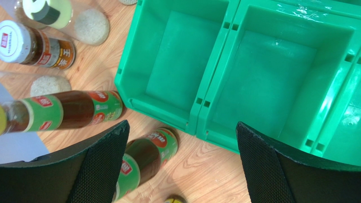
> From the jaws, how far left or right is the red-and-white cap at (13, 40) (centimetres)? Tell me briefly.
Approximately 24.8 centimetres left.
> Given the gripper's current pointing direction, how far ahead of the fingertips is the red-and-white cap at (13, 40) (centimetres)? Tell me briefly.
Still 15.6 centimetres.
